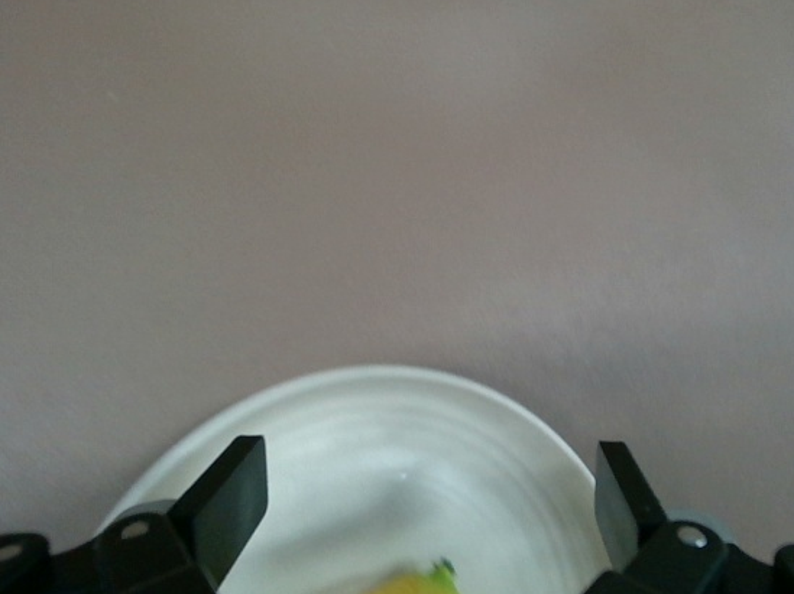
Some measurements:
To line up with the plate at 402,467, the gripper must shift left.
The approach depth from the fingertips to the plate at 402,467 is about 46 mm.
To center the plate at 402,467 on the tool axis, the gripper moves 14 mm to the left and 22 mm down.
